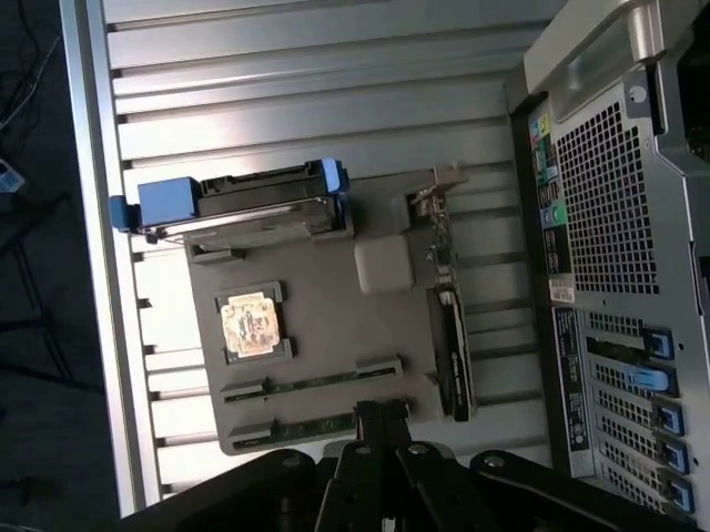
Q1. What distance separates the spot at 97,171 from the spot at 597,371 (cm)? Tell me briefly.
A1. Close to 44.3 cm.

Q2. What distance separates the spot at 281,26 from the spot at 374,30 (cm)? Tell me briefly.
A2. Close to 8.1 cm.

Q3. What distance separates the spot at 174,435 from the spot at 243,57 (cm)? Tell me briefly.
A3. Close to 32.9 cm.

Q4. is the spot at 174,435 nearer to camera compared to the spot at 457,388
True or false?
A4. False

